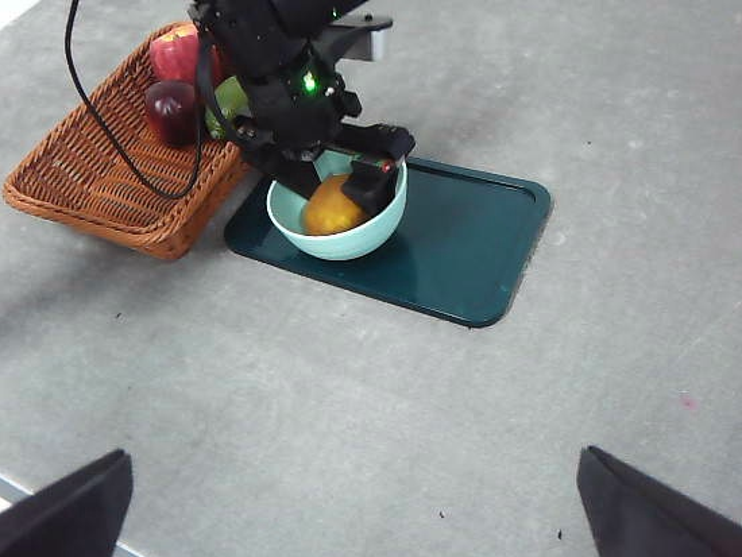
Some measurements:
Along the approach vector, what's the offset from the TCP to the mint-green bowl at (346, 246)? -> 37.1 centimeters
